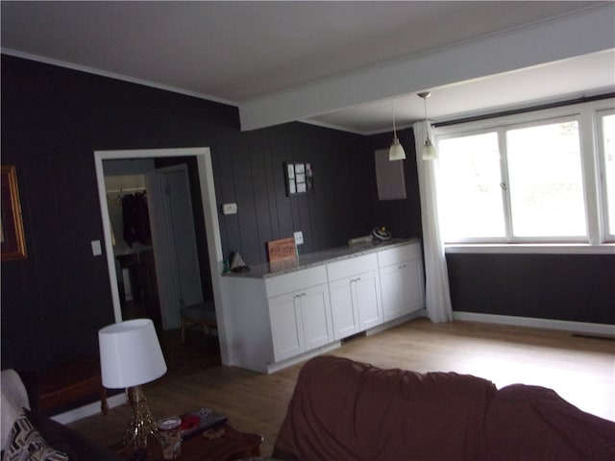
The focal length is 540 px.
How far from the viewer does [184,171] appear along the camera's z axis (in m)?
6.16

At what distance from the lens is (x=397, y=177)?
6086 millimetres

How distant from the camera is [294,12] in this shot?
306cm

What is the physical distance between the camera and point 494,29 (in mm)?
3309

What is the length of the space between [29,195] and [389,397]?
3.13 metres

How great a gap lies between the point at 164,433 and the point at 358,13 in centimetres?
241

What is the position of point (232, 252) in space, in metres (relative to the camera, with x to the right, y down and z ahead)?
(-0.71, 0.20, 5.03)

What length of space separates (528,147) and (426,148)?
3.85 ft

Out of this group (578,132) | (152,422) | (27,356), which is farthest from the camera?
(578,132)

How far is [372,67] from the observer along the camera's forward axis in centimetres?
402

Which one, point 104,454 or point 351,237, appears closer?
point 104,454

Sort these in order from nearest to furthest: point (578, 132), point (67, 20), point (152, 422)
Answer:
point (152, 422) → point (67, 20) → point (578, 132)

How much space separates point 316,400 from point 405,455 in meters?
0.43

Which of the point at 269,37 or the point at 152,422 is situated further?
the point at 269,37

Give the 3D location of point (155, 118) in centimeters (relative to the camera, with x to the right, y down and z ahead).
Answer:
(-130, -95, 458)

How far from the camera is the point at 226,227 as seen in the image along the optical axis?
5016 millimetres

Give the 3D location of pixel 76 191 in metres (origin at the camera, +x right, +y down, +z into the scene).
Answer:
(-1.77, -0.30, 4.11)

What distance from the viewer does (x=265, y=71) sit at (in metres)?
4.14

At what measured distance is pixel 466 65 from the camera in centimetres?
353

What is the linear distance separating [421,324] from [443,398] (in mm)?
4094

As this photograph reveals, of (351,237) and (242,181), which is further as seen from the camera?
(351,237)

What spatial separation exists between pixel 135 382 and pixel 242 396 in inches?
82.6

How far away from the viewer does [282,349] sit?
462 cm
